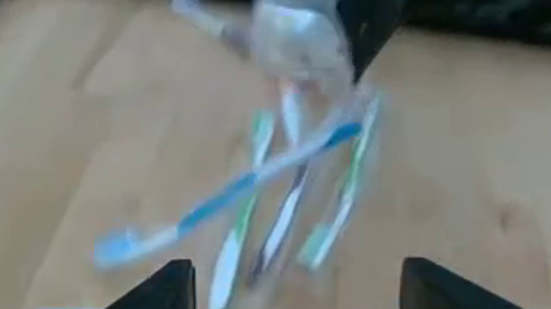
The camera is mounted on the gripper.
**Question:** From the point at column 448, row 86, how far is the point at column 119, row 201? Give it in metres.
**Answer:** I get 0.298 m.

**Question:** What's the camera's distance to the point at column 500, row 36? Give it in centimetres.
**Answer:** It's 56.2 cm away.

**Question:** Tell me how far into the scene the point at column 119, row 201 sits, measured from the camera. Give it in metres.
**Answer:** It's 0.393 m away.

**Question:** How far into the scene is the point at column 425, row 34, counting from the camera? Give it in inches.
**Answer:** It's about 22.2 in away.

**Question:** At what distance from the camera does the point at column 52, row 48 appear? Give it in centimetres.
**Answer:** 50.0 cm from the camera.

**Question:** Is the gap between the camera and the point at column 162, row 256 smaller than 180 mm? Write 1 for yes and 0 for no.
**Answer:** 0

